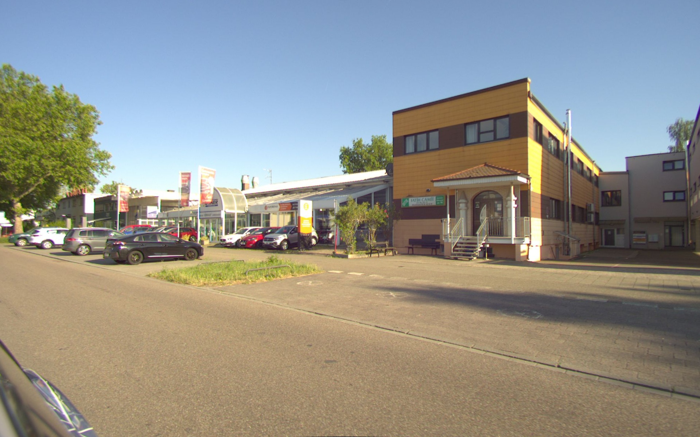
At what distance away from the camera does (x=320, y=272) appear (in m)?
11.7

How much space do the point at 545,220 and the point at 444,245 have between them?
6.11m

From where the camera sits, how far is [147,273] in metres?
11.8

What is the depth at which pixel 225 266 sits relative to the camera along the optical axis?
1254 cm

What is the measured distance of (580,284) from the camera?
9115mm

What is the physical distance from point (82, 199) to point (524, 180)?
3029 inches

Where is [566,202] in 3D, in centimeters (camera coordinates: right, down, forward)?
(1492, -96, 2448)

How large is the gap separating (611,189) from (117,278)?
4533cm

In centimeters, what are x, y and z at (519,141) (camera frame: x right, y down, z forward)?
(889, -374, 1850)

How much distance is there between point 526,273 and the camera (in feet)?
37.0

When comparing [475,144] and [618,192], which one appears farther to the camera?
[618,192]

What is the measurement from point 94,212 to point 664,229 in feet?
261

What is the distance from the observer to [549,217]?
70.1ft

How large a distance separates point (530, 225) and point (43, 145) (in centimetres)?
4688

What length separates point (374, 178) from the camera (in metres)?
30.9

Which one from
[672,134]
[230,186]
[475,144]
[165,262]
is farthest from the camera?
[672,134]

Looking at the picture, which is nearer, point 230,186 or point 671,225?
point 230,186

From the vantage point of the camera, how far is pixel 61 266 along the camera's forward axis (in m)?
13.7

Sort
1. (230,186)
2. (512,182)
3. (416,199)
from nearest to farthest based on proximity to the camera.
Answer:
(512,182) → (416,199) → (230,186)

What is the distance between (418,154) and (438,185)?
7.72ft

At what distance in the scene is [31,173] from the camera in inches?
1697

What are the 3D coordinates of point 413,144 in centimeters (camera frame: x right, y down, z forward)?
(434, -441, 2269)
